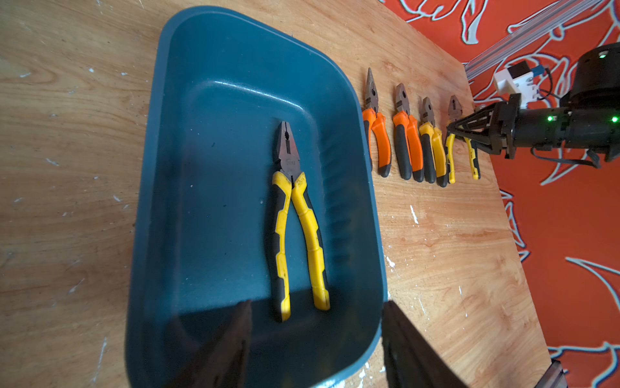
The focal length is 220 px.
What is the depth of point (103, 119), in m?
0.16
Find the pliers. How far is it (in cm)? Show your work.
Location: (373, 117)
Endpoints: (366, 77), (384, 177)
Size in the image = sqrt((384 - 366)^2 + (177 - 77)^2) = 102 px
Actual size ≈ 15.0 cm
Depth = focal length * actual size / size in the image = 220 * 15.0 / 102 = 32.4 cm
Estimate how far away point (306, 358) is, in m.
0.16
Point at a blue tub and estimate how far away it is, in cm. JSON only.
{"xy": [240, 78], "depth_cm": 21.2}
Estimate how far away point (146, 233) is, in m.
0.10
